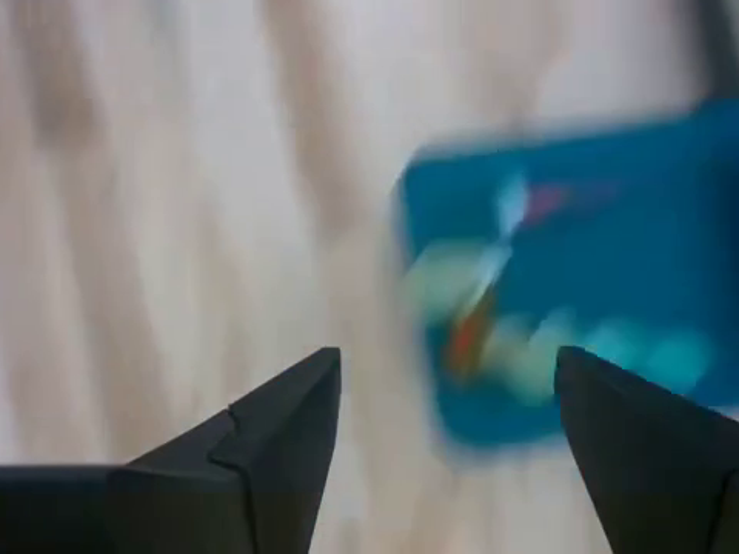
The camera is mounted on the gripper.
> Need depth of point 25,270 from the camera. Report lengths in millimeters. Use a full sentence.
By my estimate, point 25,270 is 275 millimetres from the camera.
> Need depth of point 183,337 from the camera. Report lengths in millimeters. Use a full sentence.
By my estimate, point 183,337 is 270 millimetres from the camera.
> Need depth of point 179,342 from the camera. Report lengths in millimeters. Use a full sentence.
By my estimate, point 179,342 is 270 millimetres from the camera.
